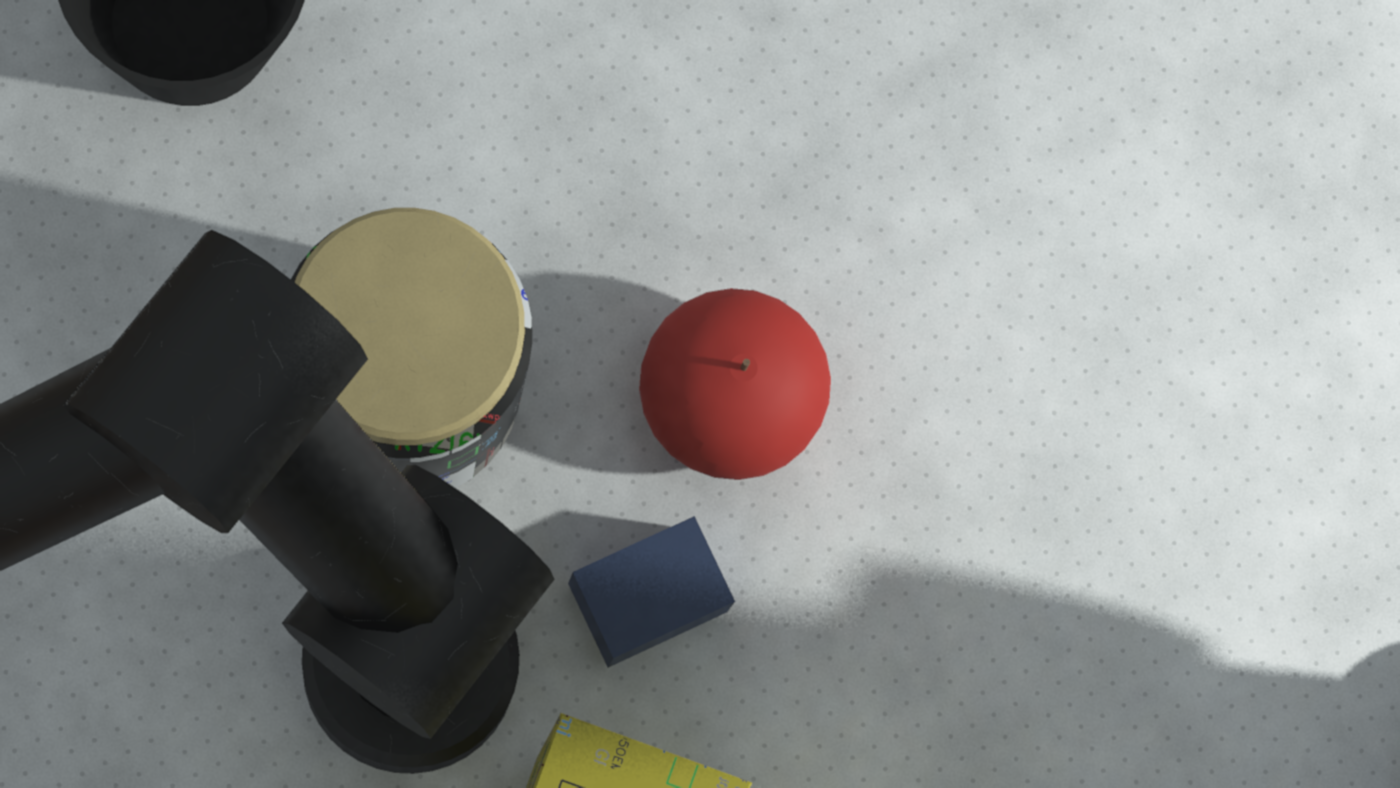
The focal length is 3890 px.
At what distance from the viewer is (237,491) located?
3.562ft

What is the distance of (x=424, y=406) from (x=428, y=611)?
0.436 ft

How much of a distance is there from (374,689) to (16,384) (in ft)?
0.91

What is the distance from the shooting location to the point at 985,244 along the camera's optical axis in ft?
4.79

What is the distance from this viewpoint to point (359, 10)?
1455 millimetres

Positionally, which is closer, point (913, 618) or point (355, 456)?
point (355, 456)

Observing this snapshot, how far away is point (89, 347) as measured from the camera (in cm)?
142.3

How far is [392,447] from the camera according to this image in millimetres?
1323

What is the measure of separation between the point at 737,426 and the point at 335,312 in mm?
157

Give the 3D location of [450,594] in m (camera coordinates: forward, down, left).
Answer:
(1.197, 0.062, 0.077)

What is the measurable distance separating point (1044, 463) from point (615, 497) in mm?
160

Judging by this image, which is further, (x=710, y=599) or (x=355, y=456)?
(x=710, y=599)

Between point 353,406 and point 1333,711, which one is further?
point 1333,711

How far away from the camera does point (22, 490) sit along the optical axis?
112.2cm

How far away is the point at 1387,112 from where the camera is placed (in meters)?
1.48

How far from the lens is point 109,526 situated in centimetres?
141.2

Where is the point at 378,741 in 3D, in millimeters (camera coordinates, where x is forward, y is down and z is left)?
(1372, 122, 113)

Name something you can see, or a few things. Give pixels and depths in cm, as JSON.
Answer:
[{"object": "block", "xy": [651, 591], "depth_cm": 139.4}]
